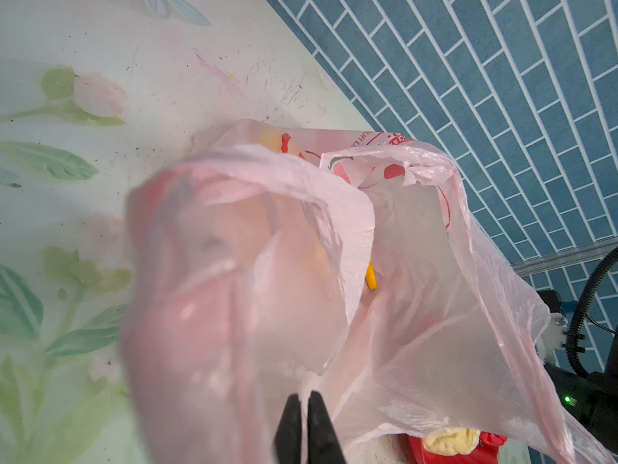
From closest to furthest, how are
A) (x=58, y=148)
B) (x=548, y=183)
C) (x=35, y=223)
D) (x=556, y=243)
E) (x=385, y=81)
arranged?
(x=35, y=223) < (x=58, y=148) < (x=385, y=81) < (x=548, y=183) < (x=556, y=243)

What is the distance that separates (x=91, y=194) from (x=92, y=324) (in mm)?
98

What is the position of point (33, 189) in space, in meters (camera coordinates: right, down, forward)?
(-0.202, -0.029, 0.188)

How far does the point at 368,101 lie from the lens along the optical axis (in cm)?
64.0

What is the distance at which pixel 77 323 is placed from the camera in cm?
17.4

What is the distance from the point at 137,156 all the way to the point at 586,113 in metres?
0.814

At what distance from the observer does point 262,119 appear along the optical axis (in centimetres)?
38.8

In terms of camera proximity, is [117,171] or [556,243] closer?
[117,171]

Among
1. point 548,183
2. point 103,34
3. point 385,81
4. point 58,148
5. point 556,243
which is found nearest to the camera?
point 58,148

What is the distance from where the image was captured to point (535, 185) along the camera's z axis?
702 millimetres

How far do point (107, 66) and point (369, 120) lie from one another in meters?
0.544

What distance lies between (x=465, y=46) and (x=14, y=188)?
68.6 centimetres

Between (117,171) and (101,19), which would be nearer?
(117,171)

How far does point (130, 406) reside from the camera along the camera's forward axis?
174 mm

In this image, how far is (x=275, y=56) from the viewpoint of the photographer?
1.550ft

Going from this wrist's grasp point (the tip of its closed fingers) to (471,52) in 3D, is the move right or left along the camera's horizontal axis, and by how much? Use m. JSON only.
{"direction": "right", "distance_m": 0.316}

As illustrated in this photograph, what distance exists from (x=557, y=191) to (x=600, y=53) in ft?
1.022

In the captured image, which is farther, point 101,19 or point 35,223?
point 101,19

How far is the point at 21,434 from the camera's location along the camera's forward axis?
138 mm

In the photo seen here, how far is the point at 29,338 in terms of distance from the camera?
15.6 centimetres

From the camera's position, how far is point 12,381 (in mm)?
144

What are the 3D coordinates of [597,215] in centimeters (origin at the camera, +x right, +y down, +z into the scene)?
(78.2, -3.9, 72.8)

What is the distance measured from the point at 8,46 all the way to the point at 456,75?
66.7cm

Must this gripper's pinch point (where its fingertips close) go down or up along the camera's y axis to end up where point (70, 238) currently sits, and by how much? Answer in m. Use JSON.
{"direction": "up", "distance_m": 0.054}

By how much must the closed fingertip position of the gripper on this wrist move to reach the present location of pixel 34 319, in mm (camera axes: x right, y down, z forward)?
(-176, -5, 72)

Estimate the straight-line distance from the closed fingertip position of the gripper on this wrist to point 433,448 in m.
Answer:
0.311

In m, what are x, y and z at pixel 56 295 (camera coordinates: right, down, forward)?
(-0.175, 0.041, 0.172)
